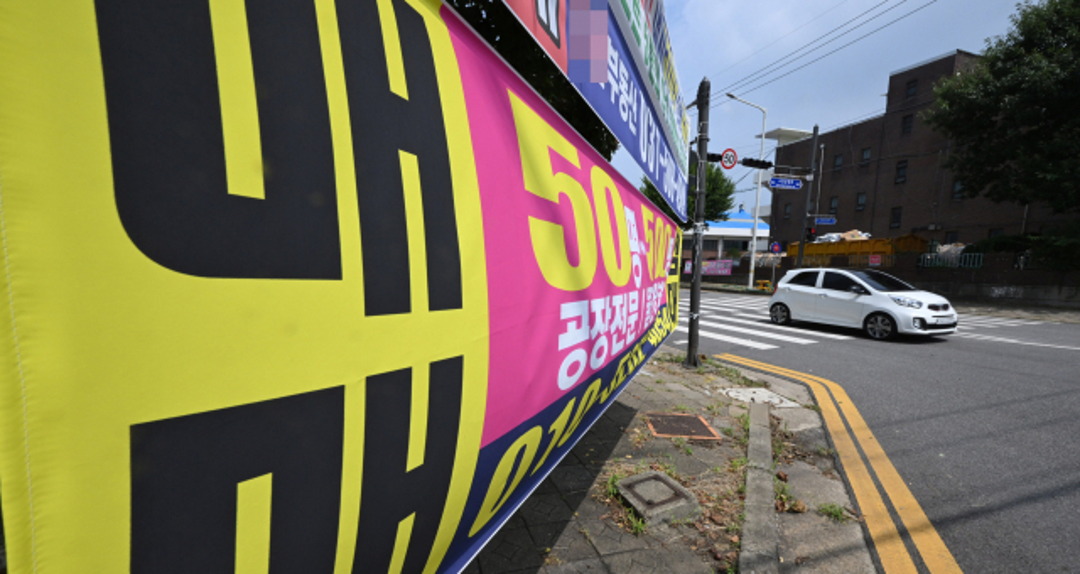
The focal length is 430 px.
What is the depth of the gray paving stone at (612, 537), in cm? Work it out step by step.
Endpoints: (579, 531), (646, 544)
Real size ≈ 35.6 cm
Size in the image = √((646 − 579)² + (544 − 531)²) = 68 px
Depth = focal length × real size / size in the image = 430 × 35.6 / 68 = 225.1 cm
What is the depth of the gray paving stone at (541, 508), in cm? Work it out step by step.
Endpoints: (516, 514), (569, 507)
Real size ≈ 30.8 cm
Size in the image = √((569 − 516)² + (514 − 507)²) = 53 px
Depth = focal length × real size / size in the image = 430 × 30.8 / 53 = 249.9 cm
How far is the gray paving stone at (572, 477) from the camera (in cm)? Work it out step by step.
Endpoints: (542, 483), (594, 479)
Real size ≈ 34.4 cm
Size in the image = √((594 − 542)² + (483 − 479)²) = 52 px
Depth = focal length × real size / size in the image = 430 × 34.4 / 52 = 284.5 cm
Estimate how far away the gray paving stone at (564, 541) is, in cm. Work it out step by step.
Endpoints: (538, 549), (592, 538)
Real size ≈ 28.0 cm
Size in the image = √((592 − 538)² + (549 − 538)²) = 55 px
Depth = focal length × real size / size in the image = 430 × 28.0 / 55 = 218.9 cm
